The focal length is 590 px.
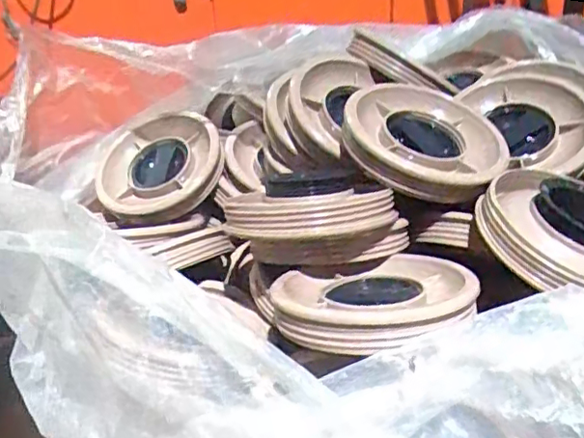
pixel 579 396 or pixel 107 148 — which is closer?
pixel 579 396

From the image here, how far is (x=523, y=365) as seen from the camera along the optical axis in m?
0.278

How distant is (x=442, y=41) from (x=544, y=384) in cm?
42.7

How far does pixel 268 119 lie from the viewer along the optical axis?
20.15 inches

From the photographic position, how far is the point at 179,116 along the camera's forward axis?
1.915 feet

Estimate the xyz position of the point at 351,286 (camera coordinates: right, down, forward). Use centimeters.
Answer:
(4.0, 4.5, 39.2)

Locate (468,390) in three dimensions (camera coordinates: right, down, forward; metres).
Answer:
(0.084, 0.081, 0.279)

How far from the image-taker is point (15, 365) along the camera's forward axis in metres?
0.399

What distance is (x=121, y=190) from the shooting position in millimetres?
561

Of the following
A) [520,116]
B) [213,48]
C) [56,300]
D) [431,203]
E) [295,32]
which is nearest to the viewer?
[56,300]

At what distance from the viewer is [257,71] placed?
579mm

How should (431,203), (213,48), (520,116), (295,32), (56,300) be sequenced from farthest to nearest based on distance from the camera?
(295,32)
(213,48)
(520,116)
(431,203)
(56,300)

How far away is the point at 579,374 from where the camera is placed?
25.8 cm

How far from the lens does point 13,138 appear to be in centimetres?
49.5

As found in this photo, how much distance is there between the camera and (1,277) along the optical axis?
16.30 inches

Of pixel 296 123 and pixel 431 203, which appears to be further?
pixel 296 123

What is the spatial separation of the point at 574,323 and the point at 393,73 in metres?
0.327

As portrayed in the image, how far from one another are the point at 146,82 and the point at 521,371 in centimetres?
43.2

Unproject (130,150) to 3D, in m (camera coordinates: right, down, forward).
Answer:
(-0.161, -0.068, 0.586)

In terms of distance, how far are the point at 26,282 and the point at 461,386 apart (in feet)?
0.940

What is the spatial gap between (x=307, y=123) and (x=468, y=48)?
0.231 meters

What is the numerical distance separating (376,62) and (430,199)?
167 mm
